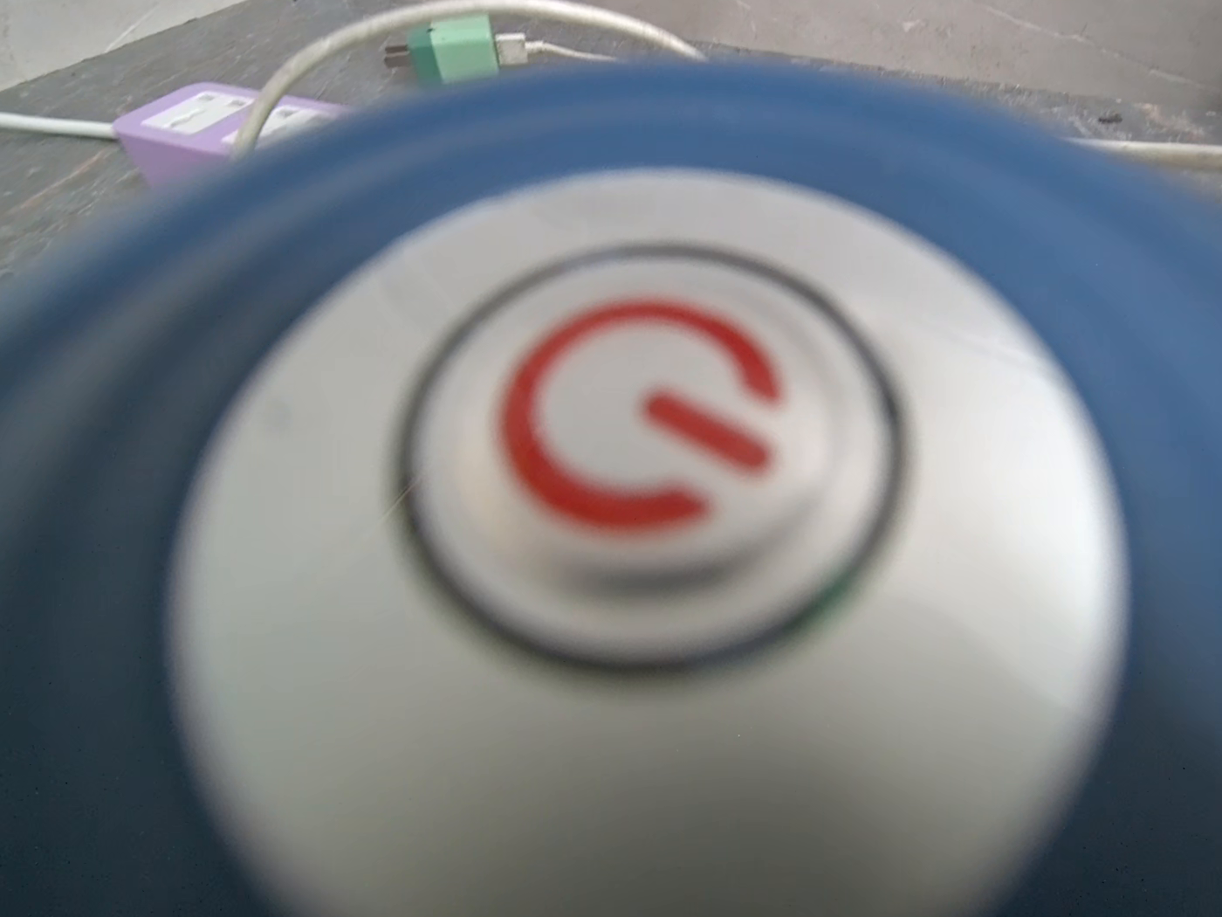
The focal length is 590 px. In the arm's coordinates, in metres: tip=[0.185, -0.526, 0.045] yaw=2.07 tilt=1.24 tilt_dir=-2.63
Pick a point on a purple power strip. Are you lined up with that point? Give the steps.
Purple power strip: at (175, 134)
Spot straight below the gripper: (687, 787)
Offset right in the image ~ -0.203 m
Offset up in the image ~ 0.207 m
Image right, in the arm's axes = (cos(yaw), sin(yaw)) = (cos(2.07), sin(2.07)) = (-0.479, 0.878)
Image up, in the arm's axes = (-sin(yaw), cos(yaw)) = (-0.878, -0.479)
Move = offset right * image right + offset up * image up = -0.203 * (-0.479, 0.878) + 0.207 * (-0.878, -0.479) = (-0.085, -0.277) m
Target = tip + move = (0.185, -0.526) + (-0.085, -0.277) = (0.100, -0.803) m
Length of the move = sqrt((-0.085)**2 + (-0.277)**2) = 0.290 m
Lined up (within 0.02 m)? 0.290 >= 0.02, so no
